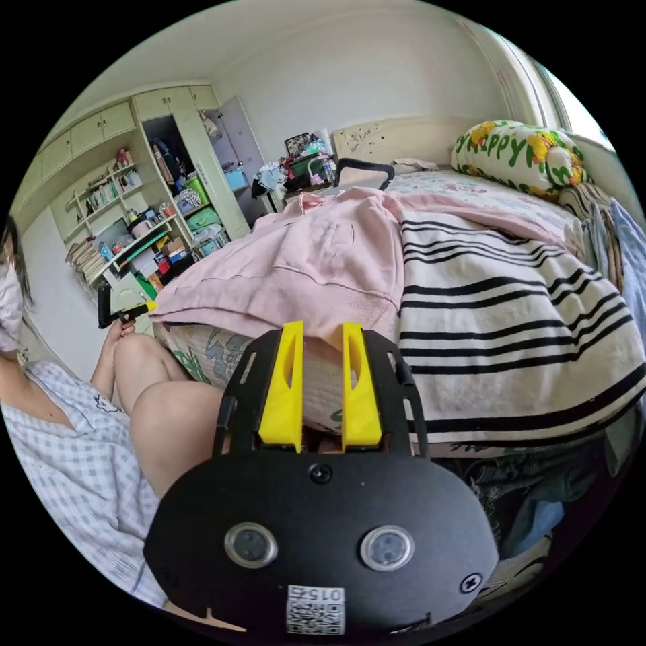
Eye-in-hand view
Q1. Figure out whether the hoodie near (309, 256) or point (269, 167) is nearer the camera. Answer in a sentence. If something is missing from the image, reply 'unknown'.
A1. Between point (269, 167) and the hoodie near (309, 256), the one more in the foreground is the hoodie near (309, 256).

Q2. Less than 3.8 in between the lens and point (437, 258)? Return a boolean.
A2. False

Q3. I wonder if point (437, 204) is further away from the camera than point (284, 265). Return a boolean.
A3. True

